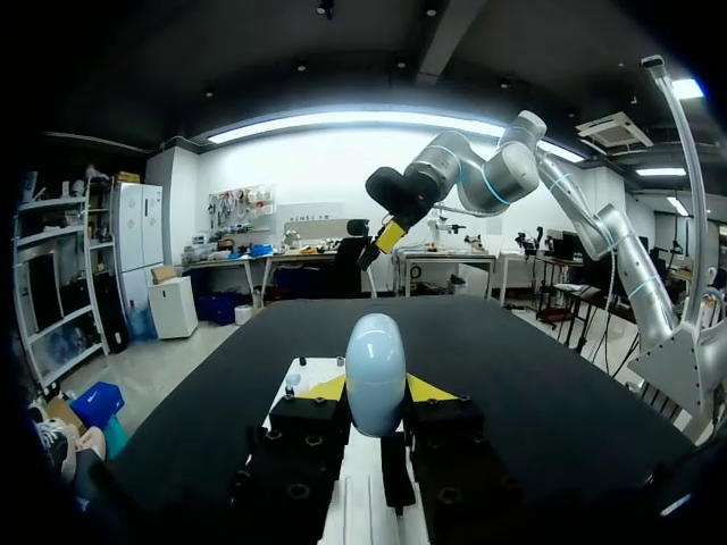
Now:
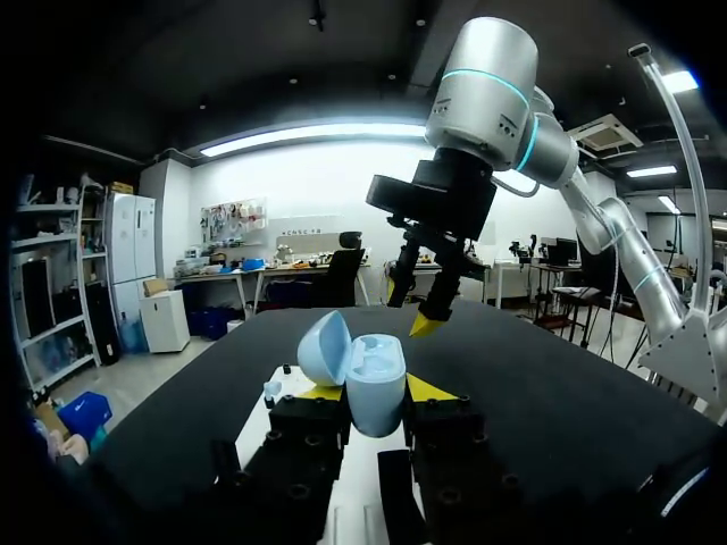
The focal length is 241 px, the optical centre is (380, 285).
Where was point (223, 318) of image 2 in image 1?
[230, 303]
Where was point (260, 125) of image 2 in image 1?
[268, 112]
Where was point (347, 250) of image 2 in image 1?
[354, 237]
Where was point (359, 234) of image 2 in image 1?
[366, 222]
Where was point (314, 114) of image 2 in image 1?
[322, 101]
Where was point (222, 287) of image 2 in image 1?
[229, 272]
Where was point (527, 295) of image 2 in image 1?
[532, 286]
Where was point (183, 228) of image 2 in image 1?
[190, 215]
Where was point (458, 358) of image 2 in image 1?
[455, 353]
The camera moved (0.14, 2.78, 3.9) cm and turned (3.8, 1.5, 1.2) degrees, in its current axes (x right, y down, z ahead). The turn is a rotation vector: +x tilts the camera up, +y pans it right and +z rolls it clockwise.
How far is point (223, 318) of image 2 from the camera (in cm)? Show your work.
Match in image 1: (230, 303)
Lens distortion: too large to triangulate
Depth ≈ 230.8 cm
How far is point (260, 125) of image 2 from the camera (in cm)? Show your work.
Match in image 1: (268, 112)
Lens distortion: too large to triangulate
Depth ≈ 236.0 cm
